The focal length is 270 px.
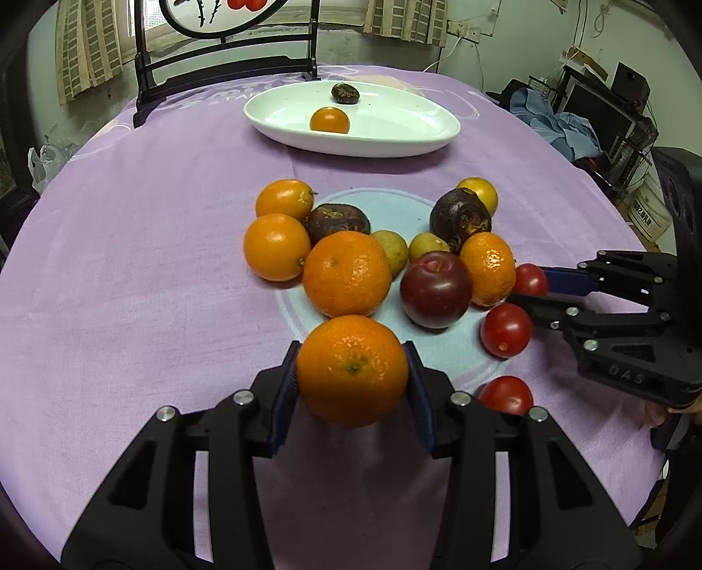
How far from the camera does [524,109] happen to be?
814 mm

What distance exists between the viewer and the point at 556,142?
2.332 feet

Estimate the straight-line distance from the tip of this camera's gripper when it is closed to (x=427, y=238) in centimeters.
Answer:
7.6

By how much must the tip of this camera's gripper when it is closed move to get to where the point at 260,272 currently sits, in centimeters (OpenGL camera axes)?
(-4.7, 3.8, -0.4)

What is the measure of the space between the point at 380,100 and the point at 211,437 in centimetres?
42.9

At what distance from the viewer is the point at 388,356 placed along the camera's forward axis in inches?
3.66

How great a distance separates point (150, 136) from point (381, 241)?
35.7 cm

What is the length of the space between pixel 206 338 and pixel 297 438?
0.223 feet

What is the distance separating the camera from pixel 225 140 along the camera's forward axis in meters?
0.244

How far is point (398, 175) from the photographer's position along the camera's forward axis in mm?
227

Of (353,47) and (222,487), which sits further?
(353,47)

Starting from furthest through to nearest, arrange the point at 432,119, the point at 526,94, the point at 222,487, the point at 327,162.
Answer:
the point at 526,94, the point at 432,119, the point at 327,162, the point at 222,487

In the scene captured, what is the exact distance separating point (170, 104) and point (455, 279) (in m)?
0.571

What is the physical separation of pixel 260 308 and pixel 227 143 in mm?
206

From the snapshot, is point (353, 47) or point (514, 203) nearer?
point (514, 203)

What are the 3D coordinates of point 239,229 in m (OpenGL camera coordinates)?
(-0.075, 0.033, -0.170)

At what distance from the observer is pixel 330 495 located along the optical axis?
86 millimetres

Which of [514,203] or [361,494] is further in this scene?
[514,203]

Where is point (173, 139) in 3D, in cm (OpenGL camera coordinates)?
(-21.9, 17.2, -24.7)

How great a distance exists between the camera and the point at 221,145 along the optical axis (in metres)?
0.237

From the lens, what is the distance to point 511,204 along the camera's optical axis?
22.5 cm

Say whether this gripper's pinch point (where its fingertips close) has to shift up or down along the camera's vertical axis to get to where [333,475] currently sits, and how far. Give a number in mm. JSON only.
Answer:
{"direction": "down", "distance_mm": 49}

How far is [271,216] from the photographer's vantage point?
136 millimetres

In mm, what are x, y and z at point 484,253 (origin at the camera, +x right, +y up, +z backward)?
(72, 14, -133)

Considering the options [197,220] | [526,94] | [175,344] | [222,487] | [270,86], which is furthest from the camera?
[526,94]

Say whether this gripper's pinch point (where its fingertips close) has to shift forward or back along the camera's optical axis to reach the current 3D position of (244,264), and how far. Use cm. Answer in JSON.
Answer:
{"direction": "forward", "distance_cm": 2.3}

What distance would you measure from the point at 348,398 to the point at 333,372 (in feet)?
0.035
